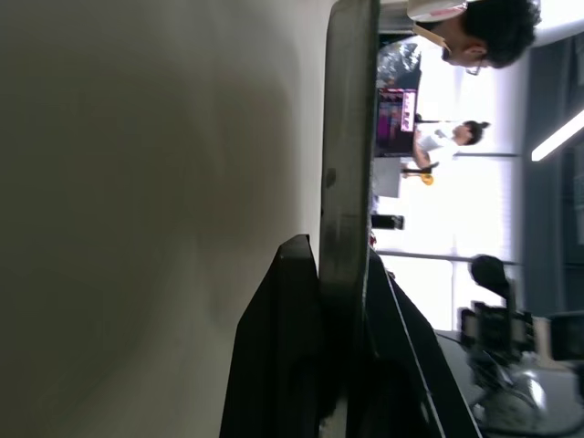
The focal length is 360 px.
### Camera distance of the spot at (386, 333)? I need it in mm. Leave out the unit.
61

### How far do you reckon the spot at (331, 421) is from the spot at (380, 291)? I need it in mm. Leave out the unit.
25

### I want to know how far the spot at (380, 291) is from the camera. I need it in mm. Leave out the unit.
68

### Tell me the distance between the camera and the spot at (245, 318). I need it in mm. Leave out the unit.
67

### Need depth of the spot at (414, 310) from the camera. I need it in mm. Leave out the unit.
72

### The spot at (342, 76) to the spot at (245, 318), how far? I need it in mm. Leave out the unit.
46

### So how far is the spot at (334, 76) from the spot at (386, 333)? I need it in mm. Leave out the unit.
45

